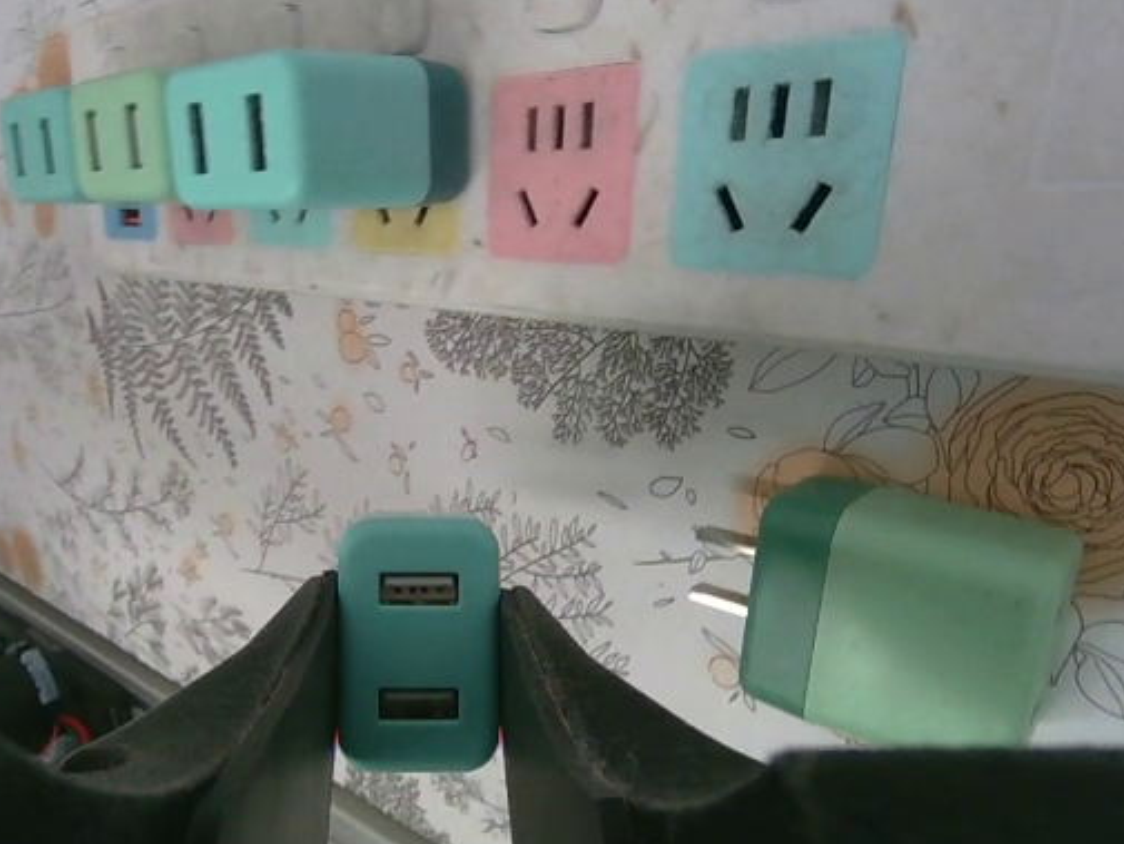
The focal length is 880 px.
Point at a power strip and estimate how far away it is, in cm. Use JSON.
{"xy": [608, 295], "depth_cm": 16.2}
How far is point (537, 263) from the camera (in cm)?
17.1
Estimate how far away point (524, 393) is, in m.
0.220
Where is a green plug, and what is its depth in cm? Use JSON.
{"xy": [906, 620], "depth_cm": 14.0}
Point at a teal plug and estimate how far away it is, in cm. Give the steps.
Location: (419, 675)
Opposite edges: (418, 515), (418, 771)
Apparent size = 771 - 515 = 256 px
Real size ≈ 4.1 cm
Distance from the camera = focal length × real size / apparent size = 880 × 4.1 / 256 = 14.1 cm
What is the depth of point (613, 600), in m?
0.215
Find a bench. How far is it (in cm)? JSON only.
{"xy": [383, 473], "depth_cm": 26.5}
